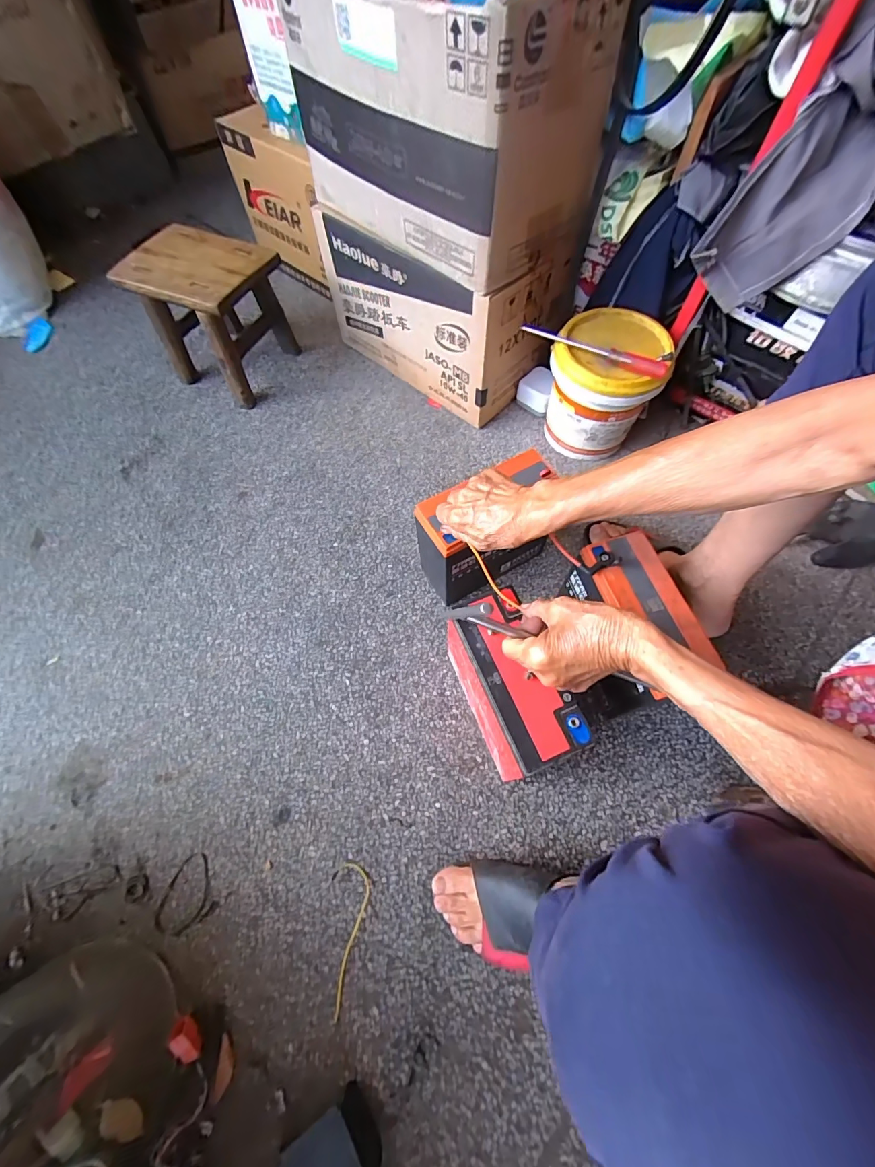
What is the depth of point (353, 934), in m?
0.45
